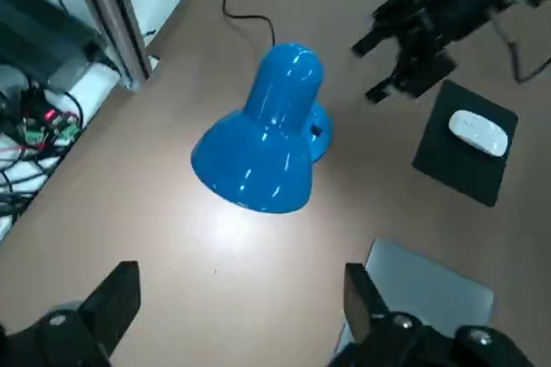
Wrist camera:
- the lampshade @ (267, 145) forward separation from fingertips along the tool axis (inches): 5.2
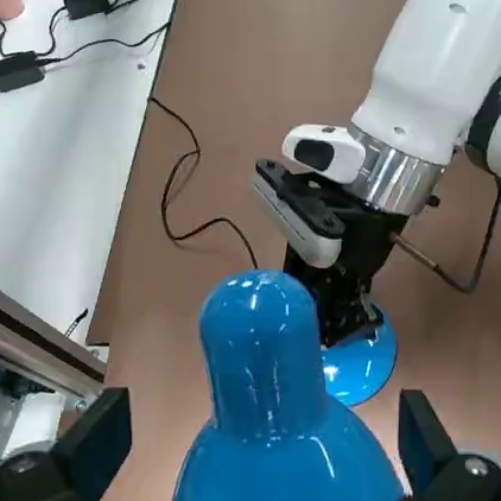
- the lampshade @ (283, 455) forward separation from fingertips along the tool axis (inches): 0.4
